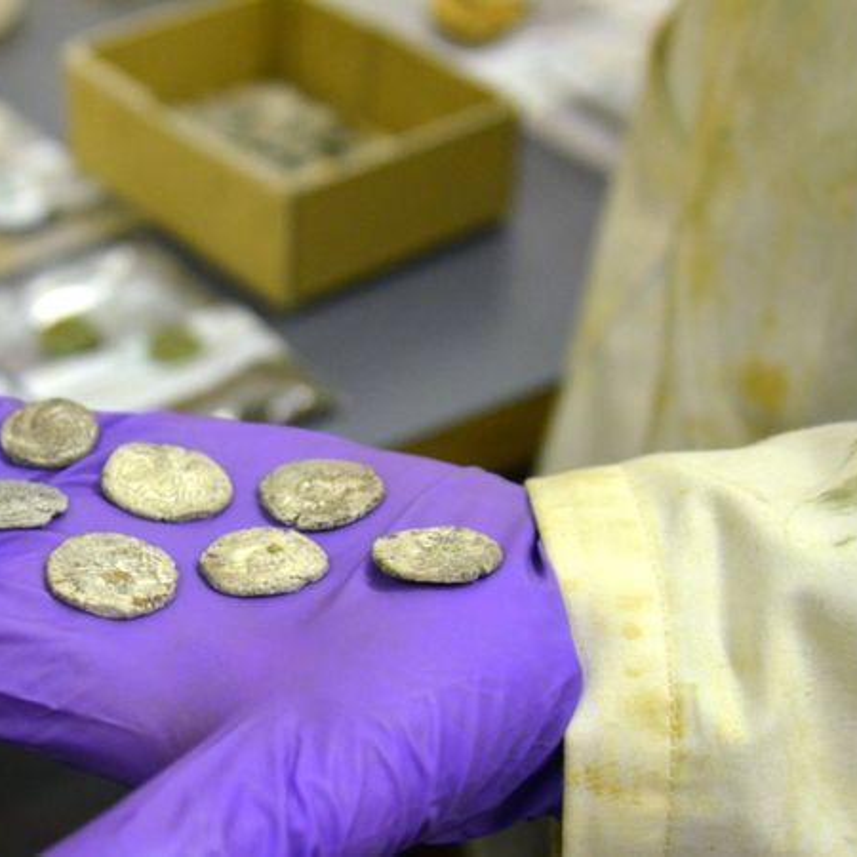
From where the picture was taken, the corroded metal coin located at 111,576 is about 331 millimetres away.
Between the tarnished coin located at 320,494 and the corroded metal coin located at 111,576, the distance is 38 millimetres.
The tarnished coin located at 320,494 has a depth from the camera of 347 millimetres.
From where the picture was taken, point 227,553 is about 338 millimetres away.
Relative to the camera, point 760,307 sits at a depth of 387 millimetres.
